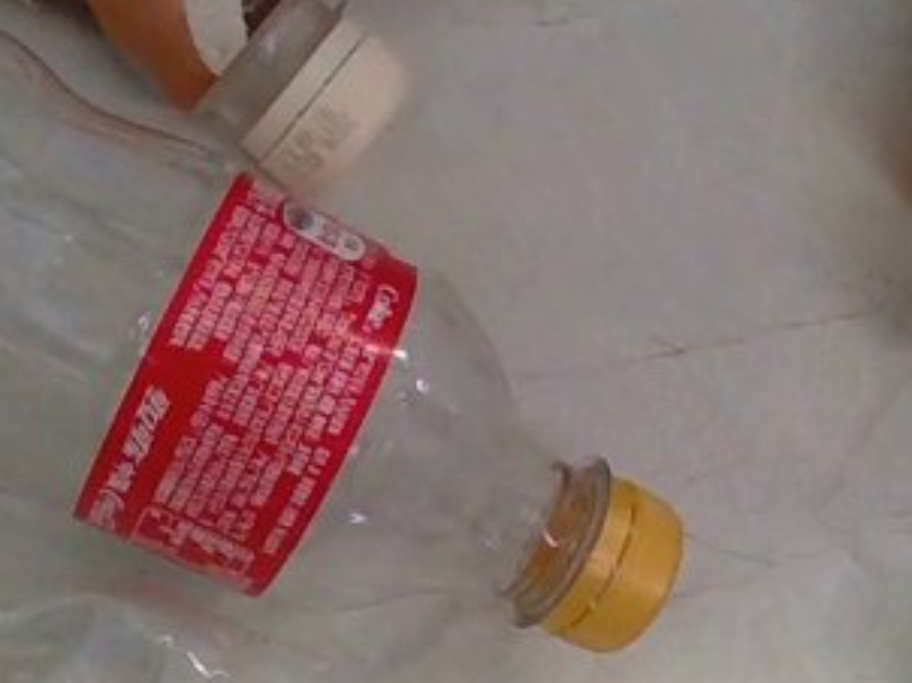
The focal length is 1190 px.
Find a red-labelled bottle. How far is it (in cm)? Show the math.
Pixel: (161, 367)
Opposite edges: (76, 517), (262, 182)
Apparent size = √((262 - 76)² + (517 - 182)²) = 383 px
True size ≈ 5.7 cm
Distance from the camera = focal length × true size / apparent size = 1190 × 5.7 / 383 = 17.7 cm
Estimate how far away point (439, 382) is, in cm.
17.7
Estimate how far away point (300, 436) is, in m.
0.166
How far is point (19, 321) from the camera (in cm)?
16.0
